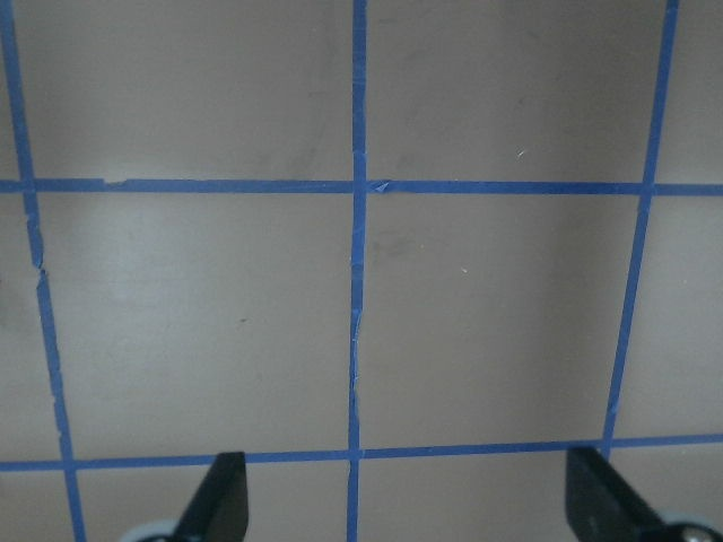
Estimate the camera's range to pixel (524, 208). A rough figure will do.
=> 0.42 metres
which one closer to camera, pixel (243, 302) or pixel (586, 484)?
=> pixel (586, 484)
pixel (134, 473) further than 0.88 metres from cam
=> no
Along the viewing direction, how far away is pixel (572, 75)? A rough figure will do.
=> 0.40 metres
Distance of pixel (367, 352) from camera < 0.18 metres?
=> no
